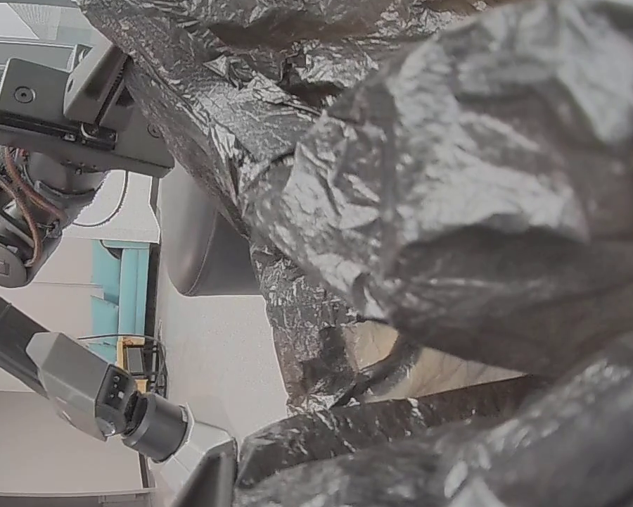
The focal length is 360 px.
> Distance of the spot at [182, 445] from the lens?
The spot at [182, 445] lies at roughly 16.9 inches from the camera.
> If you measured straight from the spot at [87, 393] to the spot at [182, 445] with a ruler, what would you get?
The vector from the spot at [87, 393] to the spot at [182, 445] has a length of 5.7 inches.
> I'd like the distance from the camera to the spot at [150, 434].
The distance from the camera to the spot at [150, 434] comes out to 16.3 inches.
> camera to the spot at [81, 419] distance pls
From the lens, the spot at [81, 419] is about 14.9 inches away.
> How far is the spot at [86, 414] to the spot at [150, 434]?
The spot at [86, 414] and the spot at [150, 434] are 3.5 inches apart.
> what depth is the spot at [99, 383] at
From where the picture was taken, the spot at [99, 383] is about 16.1 inches away.
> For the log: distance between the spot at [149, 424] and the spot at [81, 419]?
Straight-line distance, the spot at [149, 424] to the spot at [81, 419]: 3.6 inches.
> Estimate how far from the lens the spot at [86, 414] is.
The spot at [86, 414] has a depth from the camera of 15.0 inches.
